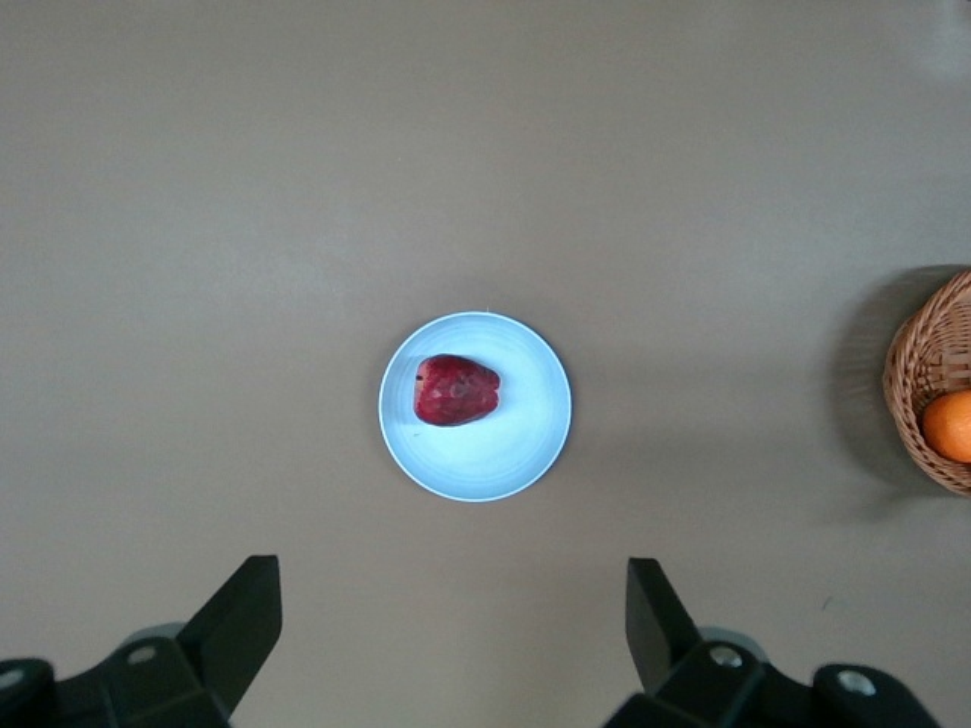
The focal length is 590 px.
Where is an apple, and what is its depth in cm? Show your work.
Location: (457, 389)
Endpoints: (414, 390), (498, 390)
Apparent span = 498 − 414 = 84 px
Real span ≈ 8.2 cm
Depth = focal length × real span / apparent span = 590 × 8.2 / 84 = 57.6 cm
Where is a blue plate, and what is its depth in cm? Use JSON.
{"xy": [509, 457], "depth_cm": 62.6}
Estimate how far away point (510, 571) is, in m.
0.648
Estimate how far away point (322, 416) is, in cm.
63.0
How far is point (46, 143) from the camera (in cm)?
60.1
